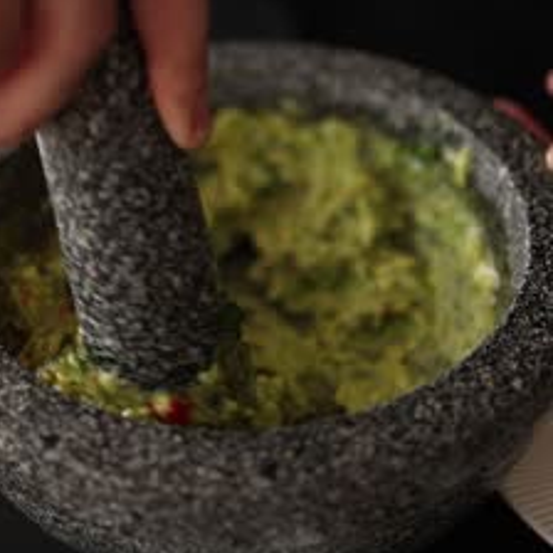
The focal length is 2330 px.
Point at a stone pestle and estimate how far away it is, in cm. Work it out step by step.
Pixel: (132, 225)
Opposite edges: (122, 13), (161, 383)
Apparent size = sqrt((161 - 122)**2 + (383 - 13)**2) = 372 px
Actual size ~ 10.0 cm
Depth = focal length * actual size / apparent size = 2330 * 10.0 / 372 = 62.6 cm
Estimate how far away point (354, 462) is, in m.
0.586
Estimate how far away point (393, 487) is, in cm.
58.7
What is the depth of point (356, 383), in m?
0.689
